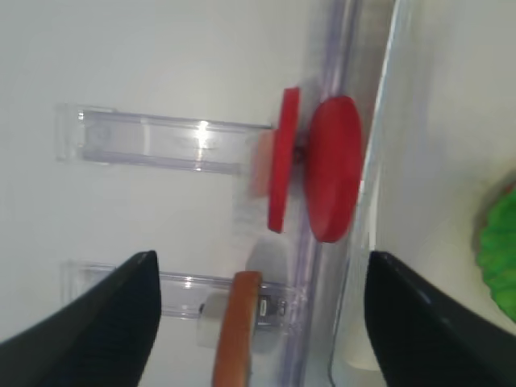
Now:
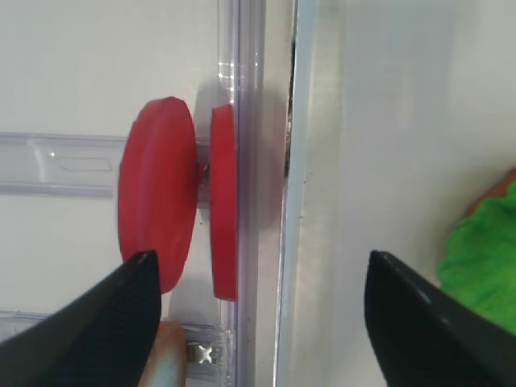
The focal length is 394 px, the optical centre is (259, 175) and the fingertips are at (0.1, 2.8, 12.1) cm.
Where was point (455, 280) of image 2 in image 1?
[491, 245]
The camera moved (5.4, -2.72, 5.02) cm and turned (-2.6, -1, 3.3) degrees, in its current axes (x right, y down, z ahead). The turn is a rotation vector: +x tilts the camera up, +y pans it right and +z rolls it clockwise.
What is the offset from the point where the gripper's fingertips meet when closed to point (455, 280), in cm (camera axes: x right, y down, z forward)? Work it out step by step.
Match in image 1: (491, 245)
Lens distortion: small
Corrected for the turn = (491, 245) rotated by (2.6, 1, -3.3) degrees = (502, 214)
Parallax in y = 214 − 280 = -66 px
Pixels from centre = 214 − 175 = 39 px
Depth = (focal length × move down − pixels from centre × move ahead) / parallax = (394 × (-2.72) − 39 × 5.02) / (-66) = (-1071.68 − 195.78) / (-66) = -1267.46 / (-66) = 19.2 cm
Right of the camera ≈ 9.4 cm
Down from the camera ≈ 5.0 cm
From the fingertips = (right, down, depth) − fingertips = (9.4, 5.0, 19.2) − (0.1, 2.8, 12.1) = (9.3, 2.2, 7.1) cm
Between the fingers? no
